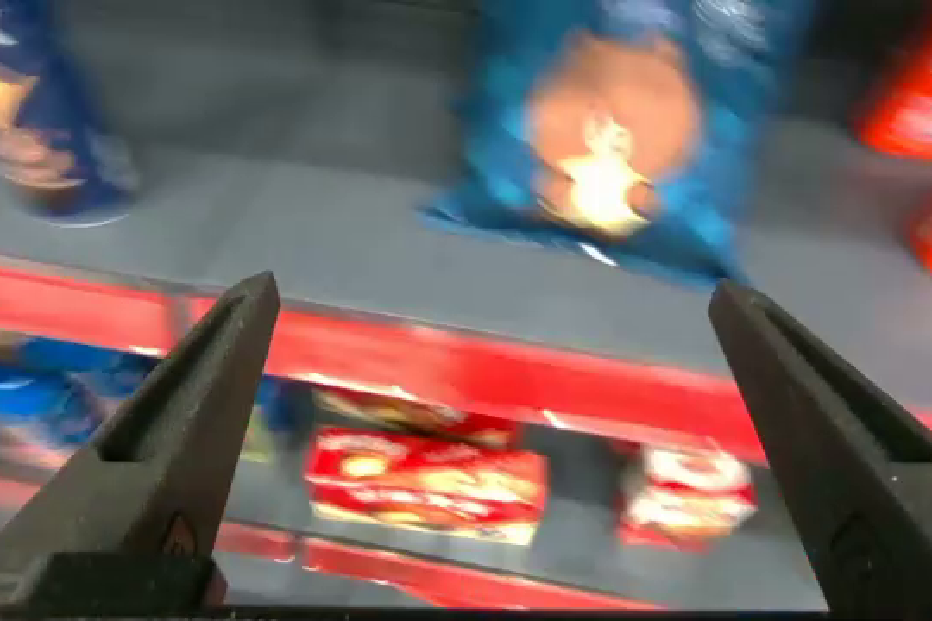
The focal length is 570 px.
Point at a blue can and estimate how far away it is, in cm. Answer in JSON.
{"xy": [18, 92], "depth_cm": 29.0}
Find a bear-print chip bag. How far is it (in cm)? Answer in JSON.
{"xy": [617, 109], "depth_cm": 28.3}
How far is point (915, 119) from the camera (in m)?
0.428
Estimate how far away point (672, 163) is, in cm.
29.3
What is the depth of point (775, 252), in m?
0.367
